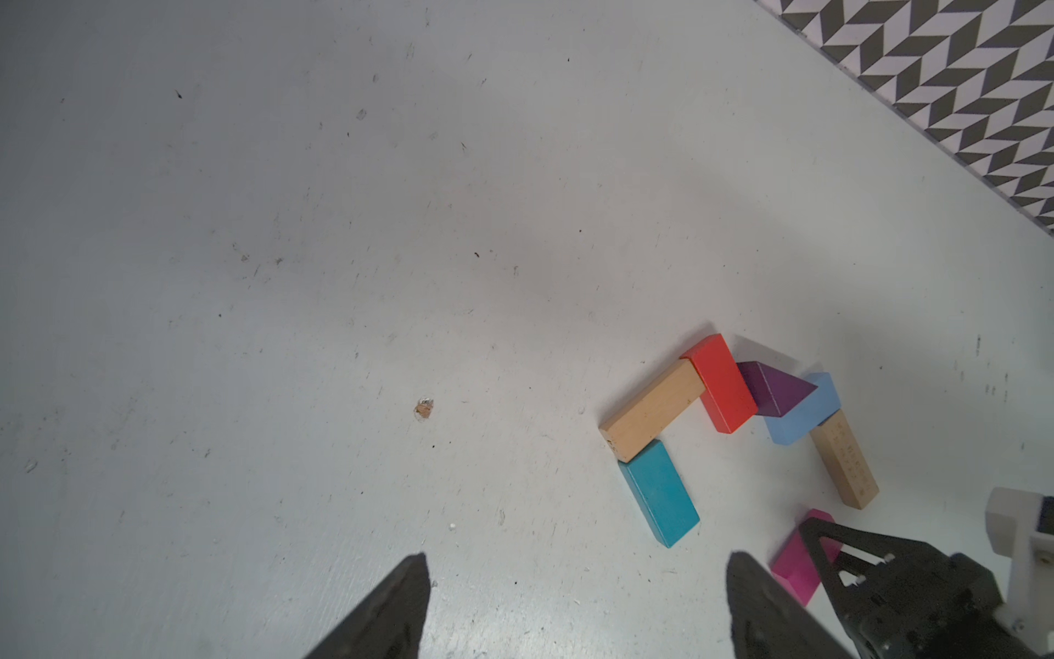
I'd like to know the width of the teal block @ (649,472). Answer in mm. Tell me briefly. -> Side to side, the width of the teal block @ (649,472) is about 32 millimeters.
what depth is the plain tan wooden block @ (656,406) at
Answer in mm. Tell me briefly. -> Along the camera's viewing axis, the plain tan wooden block @ (656,406) is 243 millimeters out.
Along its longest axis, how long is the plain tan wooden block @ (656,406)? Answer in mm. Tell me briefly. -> The actual length of the plain tan wooden block @ (656,406) is close to 77 millimeters.
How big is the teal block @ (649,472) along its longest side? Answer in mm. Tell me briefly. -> The actual length of the teal block @ (649,472) is close to 60 millimeters.
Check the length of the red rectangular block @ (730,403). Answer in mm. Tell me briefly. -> A ruler laid along the red rectangular block @ (730,403) would read about 62 millimeters.
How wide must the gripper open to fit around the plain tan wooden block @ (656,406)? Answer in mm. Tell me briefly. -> The plain tan wooden block @ (656,406) measures 28 millimeters across.
